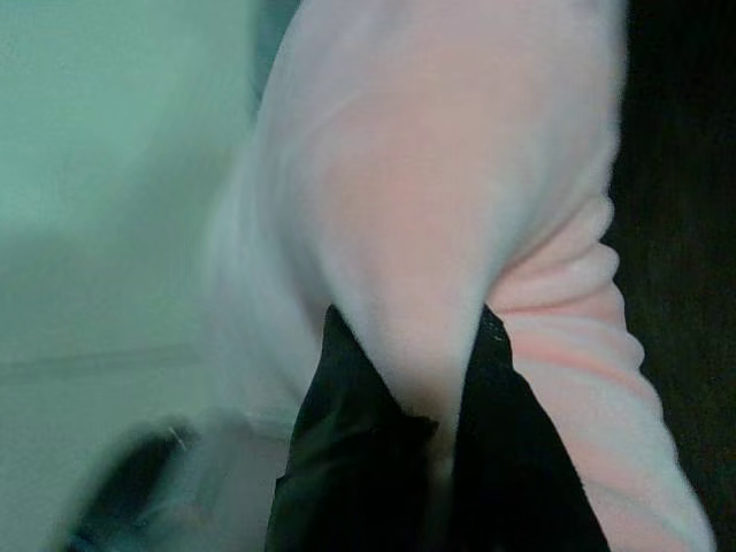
Q: From this vantage point, how far off is the surface at column 489, row 391?
A: Looks like 62 millimeters.
Q: How distant is the pink pillow at column 437, row 206 from the surface at column 424, row 466?
A: ~36 millimeters
Q: For this image, determine the depth of the pink pillow at column 437, row 206.
A: Looks like 69 millimeters.
